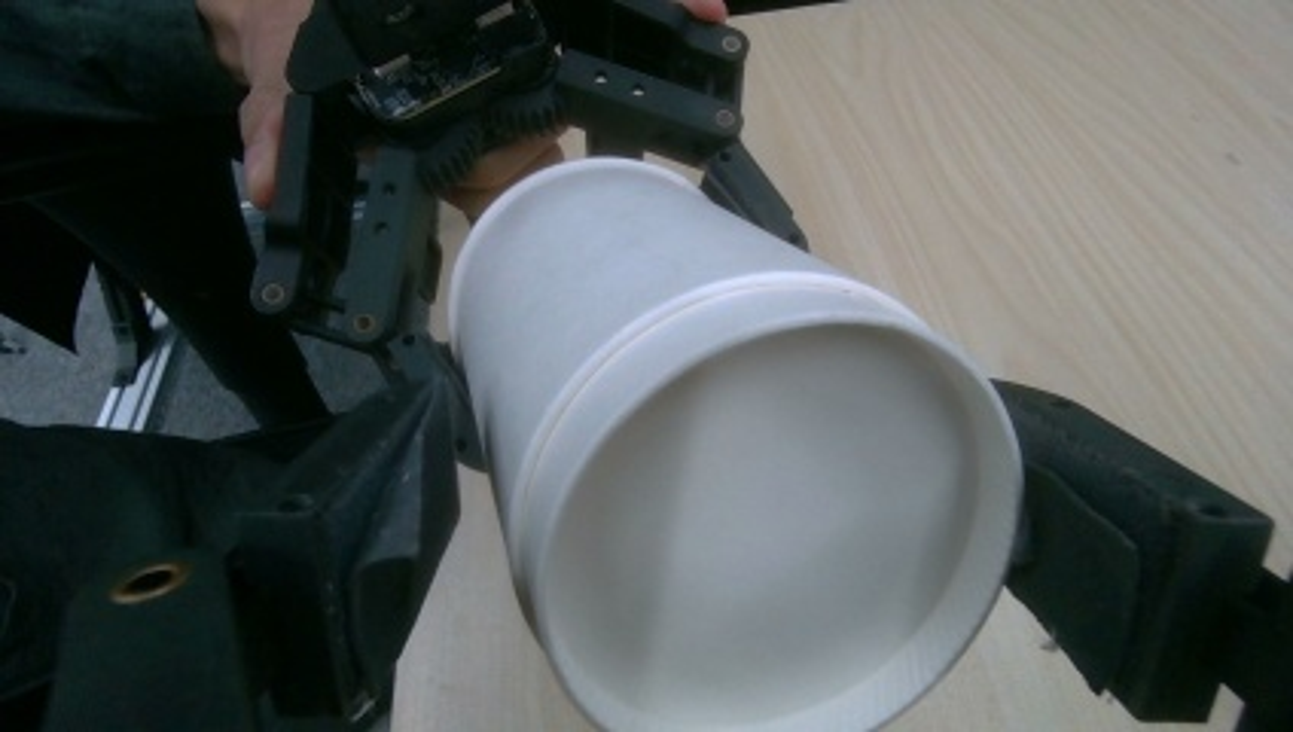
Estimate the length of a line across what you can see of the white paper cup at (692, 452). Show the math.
Real span: about 5.2 cm
Endpoints: (501, 503), (981, 376)
Apparent span = sqrt((981 - 501)^2 + (503 - 376)^2) = 497 px
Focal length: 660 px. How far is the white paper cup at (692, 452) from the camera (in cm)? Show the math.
Depth = focal length * real span / apparent span = 660 * 5.2 / 497 = 6.9 cm
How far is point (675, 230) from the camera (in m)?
0.085
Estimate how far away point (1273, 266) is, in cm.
27.7
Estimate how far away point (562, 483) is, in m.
0.064
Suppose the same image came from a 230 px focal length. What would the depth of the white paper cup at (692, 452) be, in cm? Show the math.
Depth = focal length * real span / apparent span = 230 * 5.2 / 497 = 2.4 cm
